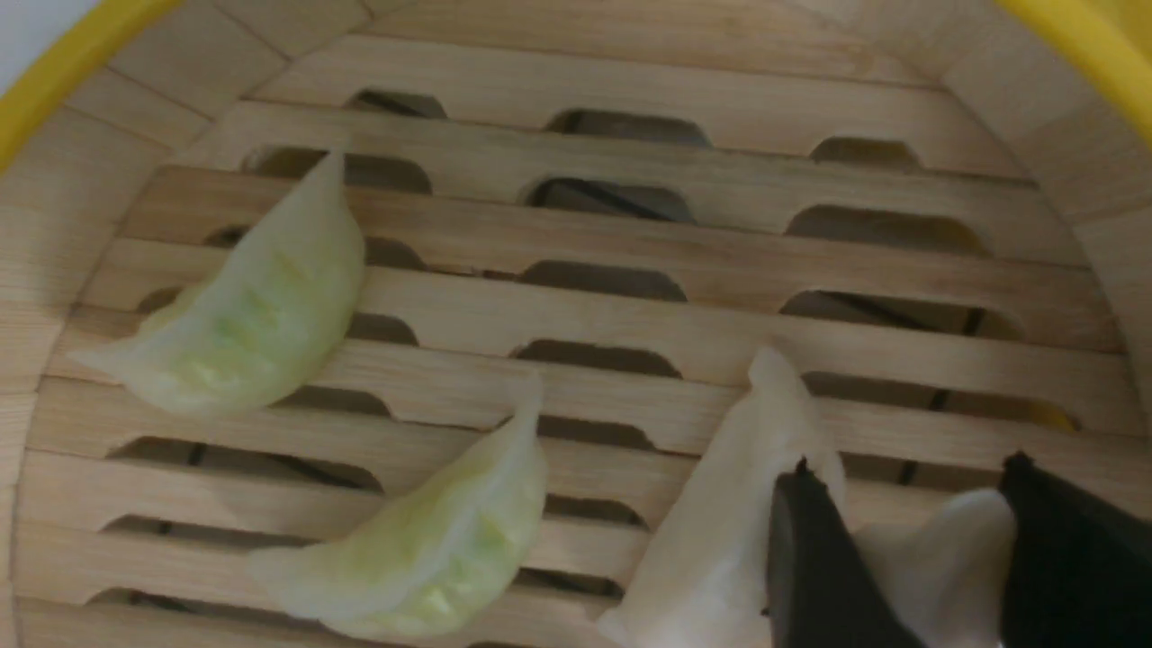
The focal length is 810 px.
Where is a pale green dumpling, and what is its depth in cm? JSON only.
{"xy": [221, 354], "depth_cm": 13.7}
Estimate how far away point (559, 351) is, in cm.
15.4
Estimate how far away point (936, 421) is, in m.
0.14
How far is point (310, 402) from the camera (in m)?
0.16
